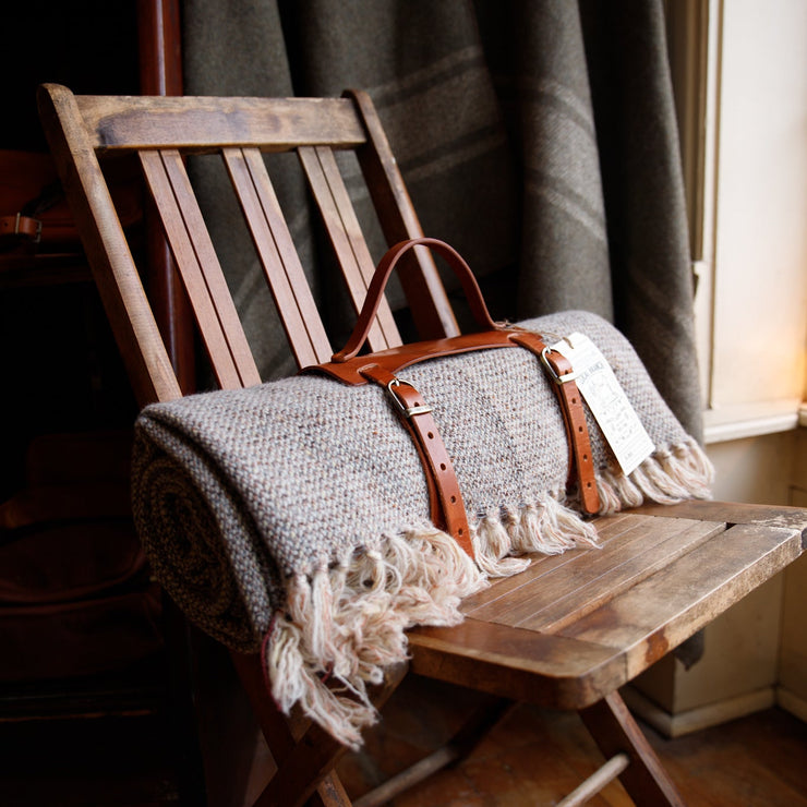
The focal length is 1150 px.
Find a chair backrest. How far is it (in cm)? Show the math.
Location: (259, 208)
Edge pixels: (59, 166), (438, 277)
Size in pixels = √((438 - 59)² + (277 - 166)²) = 395 px
Real size ≈ 34.7 cm
Depth = focal length × real size / size in pixels = 1150 × 34.7 / 395 = 101.0 cm
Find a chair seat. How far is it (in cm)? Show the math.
Location: (612, 603)
Edge pixels: (416, 672), (805, 518)
Size in pixels = √((805 - 416)² + (672 - 518)²) = 418 px
Real size ≈ 28.8 cm
Depth = focal length × real size / size in pixels = 1150 × 28.8 / 418 = 79.2 cm
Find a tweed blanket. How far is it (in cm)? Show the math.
Location: (360, 508)
Edge pixels: (155, 569), (674, 421)
Size in pixels = √((674 - 155)² + (569 - 421)²) = 540 px
Real size ≈ 37.9 cm
Depth = focal length × real size / size in pixels = 1150 × 37.9 / 540 = 80.7 cm
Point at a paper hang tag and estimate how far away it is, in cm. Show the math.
Location: (606, 401)
Edge pixels: (571, 334), (640, 464)
Size in pixels = √((640 - 571)² + (464 - 334)²) = 147 px
Real size ≈ 12.4 cm
Depth = focal length × real size / size in pixels = 1150 × 12.4 / 147 = 97.0 cm
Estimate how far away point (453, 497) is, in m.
0.848
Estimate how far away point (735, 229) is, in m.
1.228
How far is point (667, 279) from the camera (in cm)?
118.1
